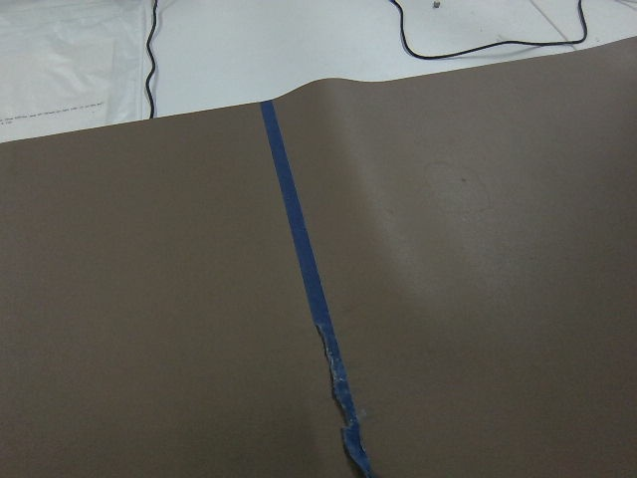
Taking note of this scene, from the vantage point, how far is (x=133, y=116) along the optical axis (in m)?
0.519

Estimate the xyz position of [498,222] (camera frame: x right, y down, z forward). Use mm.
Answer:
(117, -13, 303)

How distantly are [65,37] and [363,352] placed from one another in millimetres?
598

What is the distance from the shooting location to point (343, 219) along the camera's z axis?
0.305 meters

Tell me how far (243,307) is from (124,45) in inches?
18.91

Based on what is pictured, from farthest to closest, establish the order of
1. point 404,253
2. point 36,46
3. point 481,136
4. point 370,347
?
1. point 36,46
2. point 481,136
3. point 404,253
4. point 370,347

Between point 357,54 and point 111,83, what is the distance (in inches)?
11.83

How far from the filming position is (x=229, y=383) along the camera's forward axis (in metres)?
0.246

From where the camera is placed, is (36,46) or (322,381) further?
(36,46)

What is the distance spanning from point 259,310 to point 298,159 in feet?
0.396

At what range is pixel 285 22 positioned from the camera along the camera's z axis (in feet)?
2.039

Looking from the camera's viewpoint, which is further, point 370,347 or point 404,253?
point 404,253

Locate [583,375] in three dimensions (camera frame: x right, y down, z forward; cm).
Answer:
(14.1, 7.1, 24.6)

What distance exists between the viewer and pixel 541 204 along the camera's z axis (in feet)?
1.020

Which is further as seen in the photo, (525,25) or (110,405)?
(525,25)

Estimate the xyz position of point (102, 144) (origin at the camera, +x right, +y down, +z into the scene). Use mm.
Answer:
(-163, -73, 347)

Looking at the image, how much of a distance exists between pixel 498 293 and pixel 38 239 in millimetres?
290

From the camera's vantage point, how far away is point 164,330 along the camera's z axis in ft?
0.865

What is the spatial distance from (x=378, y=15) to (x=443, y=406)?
21.81 inches

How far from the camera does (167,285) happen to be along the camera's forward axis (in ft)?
0.918

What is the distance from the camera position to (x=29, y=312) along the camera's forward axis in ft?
0.888

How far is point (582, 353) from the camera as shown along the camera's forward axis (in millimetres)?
253

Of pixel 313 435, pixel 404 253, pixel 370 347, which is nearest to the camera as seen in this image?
pixel 313 435
